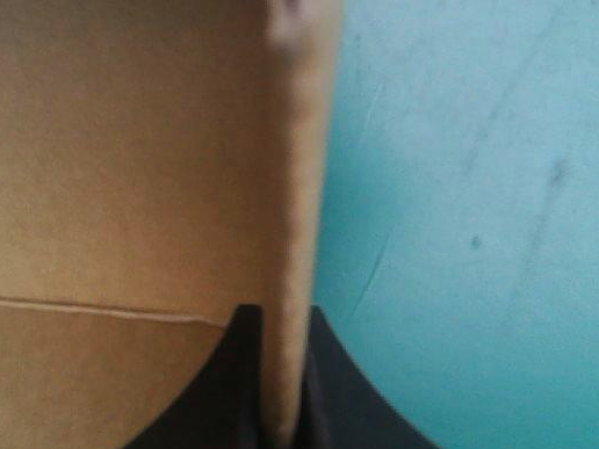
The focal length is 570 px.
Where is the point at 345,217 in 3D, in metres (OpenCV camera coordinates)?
(0.017, -0.003, 0.220)

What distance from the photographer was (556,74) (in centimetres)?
20.7

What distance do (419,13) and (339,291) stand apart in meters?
0.107

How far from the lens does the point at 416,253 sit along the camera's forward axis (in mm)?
222

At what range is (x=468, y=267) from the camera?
0.223 metres

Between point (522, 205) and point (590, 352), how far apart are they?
0.063 metres

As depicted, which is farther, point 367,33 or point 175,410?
point 367,33

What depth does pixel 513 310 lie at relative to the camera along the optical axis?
8.91 inches

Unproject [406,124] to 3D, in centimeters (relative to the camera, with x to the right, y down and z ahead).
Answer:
(3.9, -3.7, 21.2)

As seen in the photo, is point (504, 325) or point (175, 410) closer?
point (175, 410)

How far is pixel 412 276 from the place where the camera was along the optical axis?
0.224 m

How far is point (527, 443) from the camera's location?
0.780 feet

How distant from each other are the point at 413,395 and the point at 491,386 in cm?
3.0

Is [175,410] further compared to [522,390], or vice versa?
[522,390]

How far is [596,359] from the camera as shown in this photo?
22.9cm

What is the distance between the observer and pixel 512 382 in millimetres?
232

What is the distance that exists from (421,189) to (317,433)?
15.1 cm

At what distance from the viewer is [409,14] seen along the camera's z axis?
0.203 m

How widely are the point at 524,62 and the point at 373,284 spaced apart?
98mm

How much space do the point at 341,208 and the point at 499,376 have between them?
0.091 metres

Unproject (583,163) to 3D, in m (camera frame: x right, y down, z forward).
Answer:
(0.102, -0.023, 0.214)
